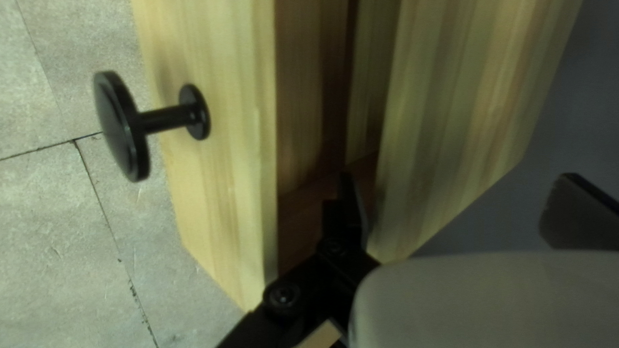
<question>what depth is the spot at pixel (589, 174) at
Answer in a sentence.</question>
<answer>The spot at pixel (589, 174) appears at a camera distance of 33.4 centimeters.</answer>
<question>Distance of the spot at pixel (115, 315) from the lens? Answer in a sentence.</question>
<answer>The spot at pixel (115, 315) has a depth from the camera of 25.9 centimeters.</answer>
<question>Which is nearer in depth, the spot at pixel (22, 235) or the spot at pixel (590, 284)? Answer in a sentence.</question>
<answer>Between the spot at pixel (22, 235) and the spot at pixel (590, 284), the one more in the foreground is the spot at pixel (590, 284).</answer>
